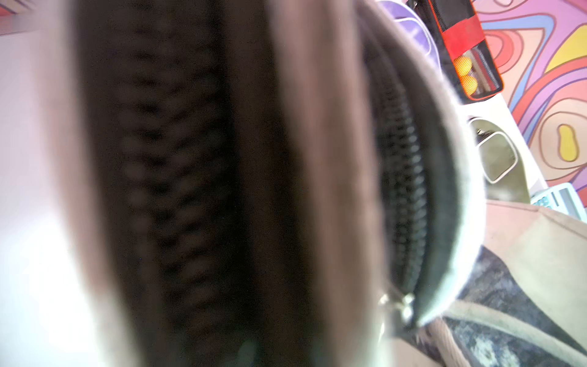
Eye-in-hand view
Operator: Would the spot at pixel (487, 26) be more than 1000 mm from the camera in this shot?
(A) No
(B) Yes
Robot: (A) No
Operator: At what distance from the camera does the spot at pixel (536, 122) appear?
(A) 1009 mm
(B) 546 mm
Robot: (B) 546 mm
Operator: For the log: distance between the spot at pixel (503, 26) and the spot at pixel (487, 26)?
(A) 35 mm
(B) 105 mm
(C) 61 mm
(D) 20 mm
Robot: (A) 35 mm
